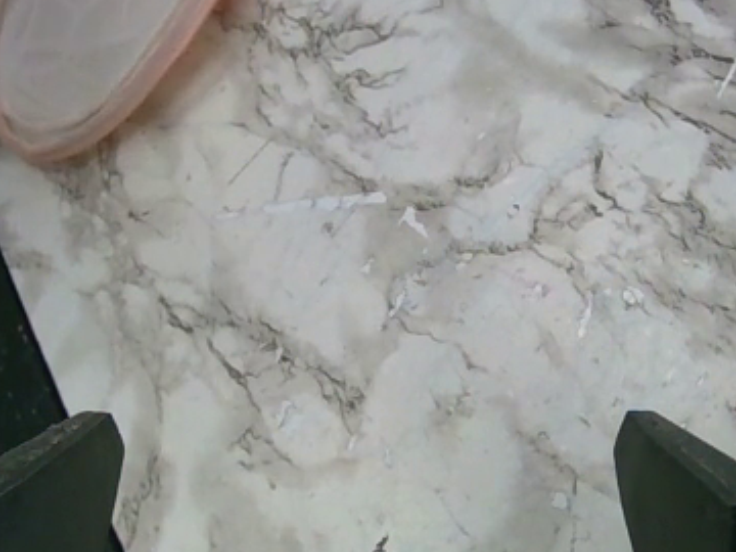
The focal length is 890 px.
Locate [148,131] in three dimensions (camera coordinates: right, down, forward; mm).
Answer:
(-112, -74, 465)

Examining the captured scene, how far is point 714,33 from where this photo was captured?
329 mm

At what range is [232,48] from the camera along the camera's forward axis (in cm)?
46.3

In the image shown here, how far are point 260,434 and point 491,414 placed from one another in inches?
3.79

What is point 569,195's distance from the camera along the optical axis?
329 millimetres

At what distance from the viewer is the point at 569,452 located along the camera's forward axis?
0.286m

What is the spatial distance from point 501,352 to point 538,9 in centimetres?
15.5

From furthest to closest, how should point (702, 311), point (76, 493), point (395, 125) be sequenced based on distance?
point (395, 125) > point (702, 311) > point (76, 493)

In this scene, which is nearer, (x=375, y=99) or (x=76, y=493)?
(x=76, y=493)

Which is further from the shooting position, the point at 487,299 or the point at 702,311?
the point at 487,299

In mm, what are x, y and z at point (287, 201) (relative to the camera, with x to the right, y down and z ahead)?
(-35, -33, 396)

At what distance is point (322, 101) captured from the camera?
1.358ft

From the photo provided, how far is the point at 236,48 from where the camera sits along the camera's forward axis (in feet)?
1.516

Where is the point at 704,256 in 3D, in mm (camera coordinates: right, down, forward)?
(113, -6, 293)

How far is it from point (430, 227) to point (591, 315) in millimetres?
79

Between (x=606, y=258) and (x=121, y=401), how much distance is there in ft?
0.714

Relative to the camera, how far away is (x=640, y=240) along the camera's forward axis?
0.307 m

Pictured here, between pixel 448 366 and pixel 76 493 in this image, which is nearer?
pixel 76 493

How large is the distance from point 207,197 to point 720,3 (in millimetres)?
236

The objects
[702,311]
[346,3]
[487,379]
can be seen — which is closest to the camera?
[702,311]

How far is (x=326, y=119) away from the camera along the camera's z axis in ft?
1.337

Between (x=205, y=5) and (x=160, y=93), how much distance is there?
0.169 feet

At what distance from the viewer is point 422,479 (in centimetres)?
30.7
